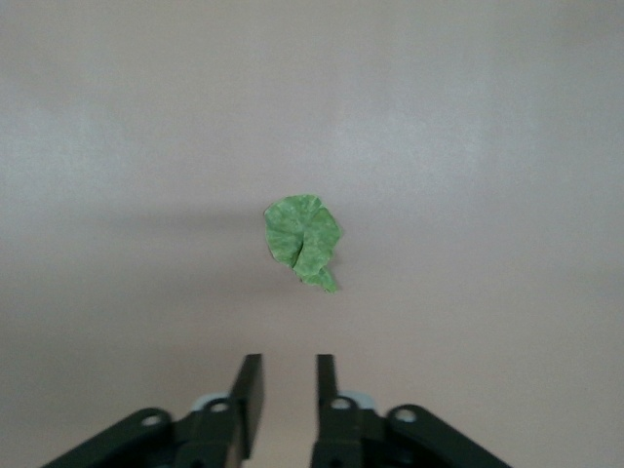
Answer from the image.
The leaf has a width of 9.5 cm.
